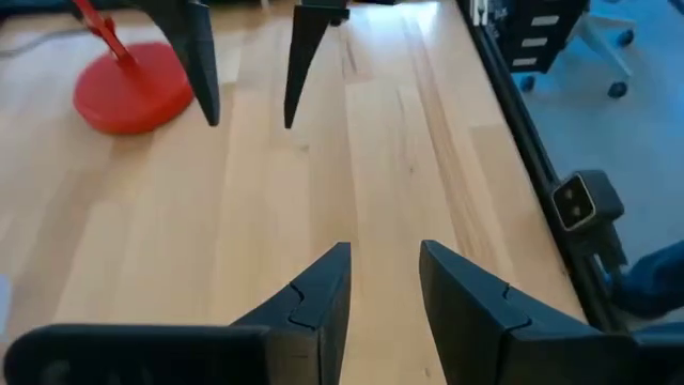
Work out how far pixel <658, 283> is from the camera's viewpoint. I need it in cm. Leave out the unit.
=> 29.0
Pixel <599, 167> and pixel <27, 298>: distance, in cm? Leave out the unit.
=> 168.1
Camera-to-pixel <353, 108> range, in cm? Leave out the unit.
=> 43.1
what is distance of pixel <548, 51> to the camera
I need it in cm. Leave out the unit.
=> 65.9
I want to know how far pixel <599, 167> is from the camera. I need it in cm. Leave out the unit.
=> 135.9
